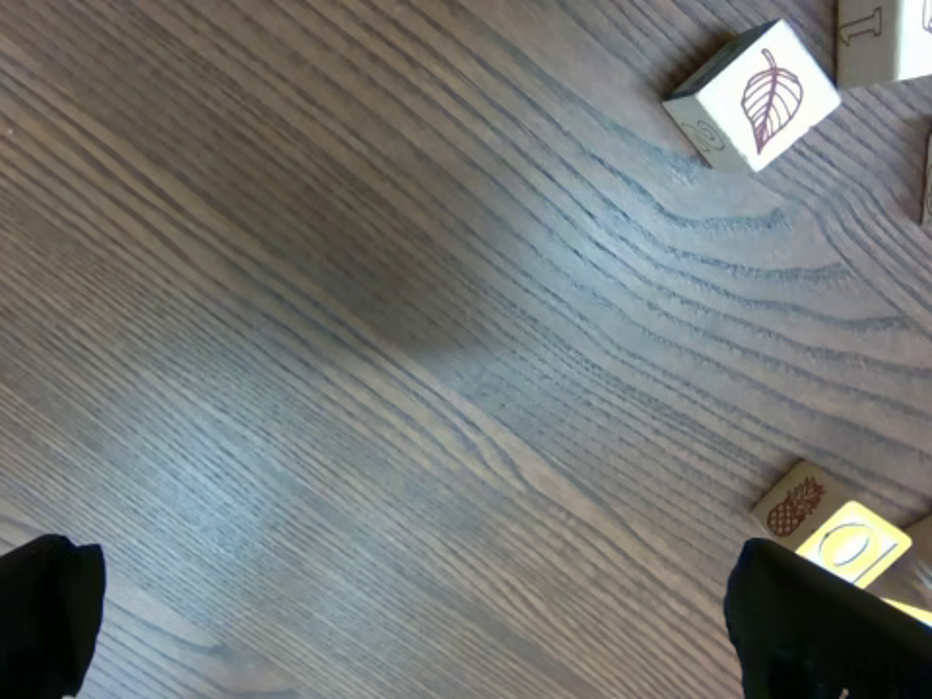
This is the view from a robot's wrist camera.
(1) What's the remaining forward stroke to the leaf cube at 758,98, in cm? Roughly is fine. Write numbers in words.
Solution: twelve centimetres
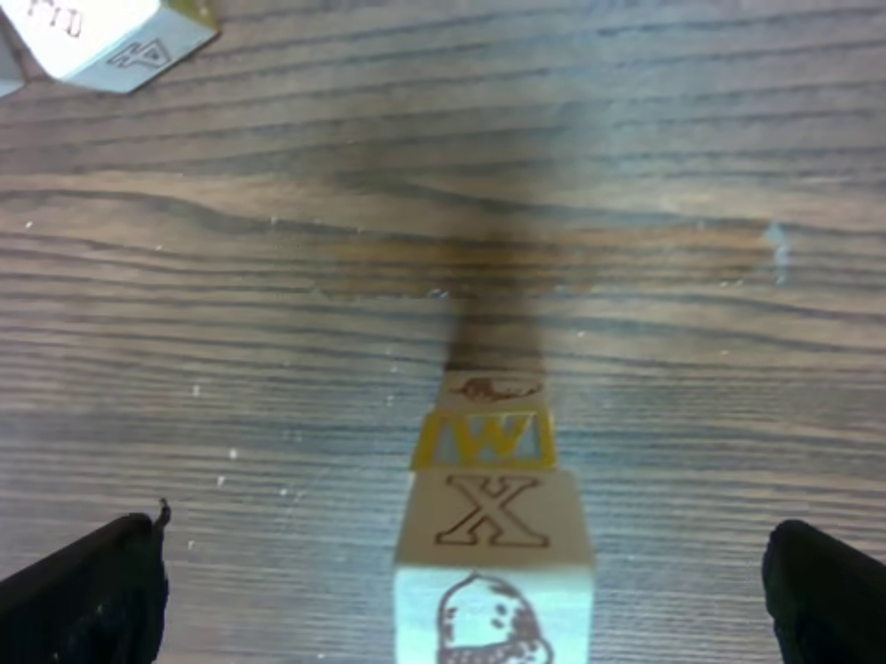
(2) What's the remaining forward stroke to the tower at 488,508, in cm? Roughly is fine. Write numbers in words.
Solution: one centimetre
